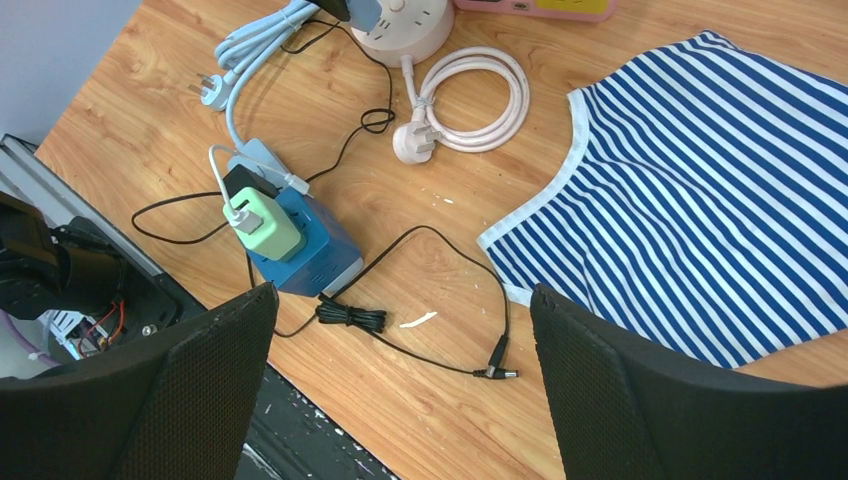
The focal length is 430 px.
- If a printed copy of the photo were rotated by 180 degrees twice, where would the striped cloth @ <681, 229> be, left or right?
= right
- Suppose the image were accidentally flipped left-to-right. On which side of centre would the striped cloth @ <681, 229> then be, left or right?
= left
